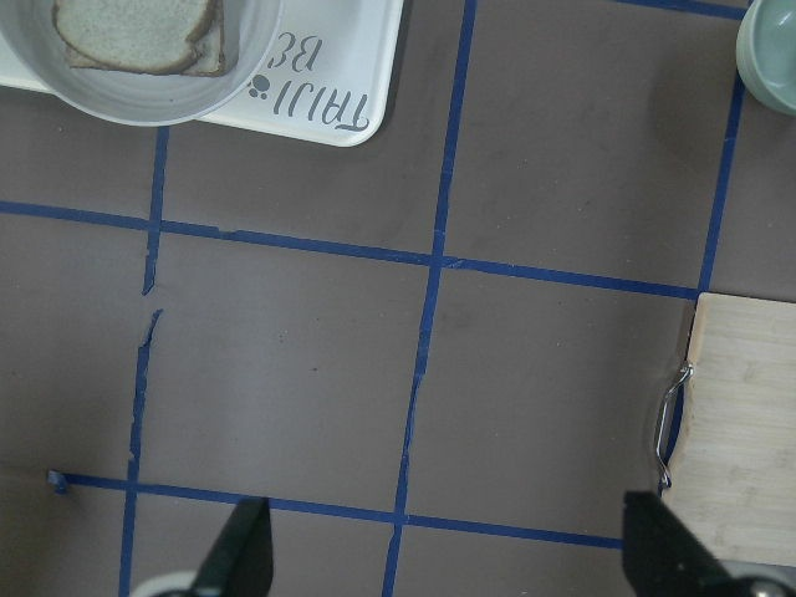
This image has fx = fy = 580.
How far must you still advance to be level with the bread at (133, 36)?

29.2 cm.

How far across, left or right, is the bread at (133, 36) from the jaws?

Left by 21.0 cm.

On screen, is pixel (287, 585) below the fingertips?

Yes.

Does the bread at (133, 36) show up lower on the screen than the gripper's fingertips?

No.

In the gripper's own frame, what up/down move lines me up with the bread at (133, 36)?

Up by 22.1 cm.

